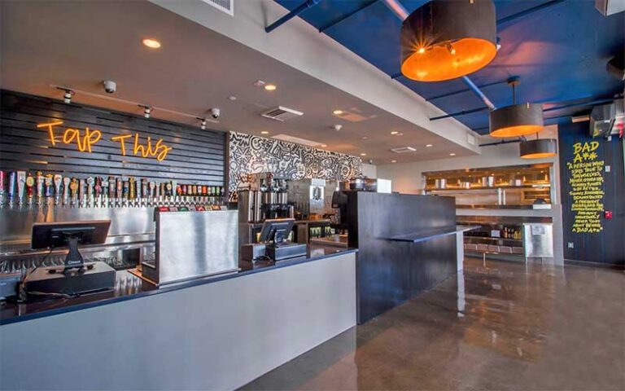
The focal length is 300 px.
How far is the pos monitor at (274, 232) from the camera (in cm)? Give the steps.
Edges: (258, 241), (294, 219)
Actual size ≈ 43.2 cm
Size in the image = sqrt((294 - 258)^2 + (241 - 219)^2) = 42 px
Distance = focal length * actual size / size in the image = 300 * 43.2 / 42 = 308.6 cm
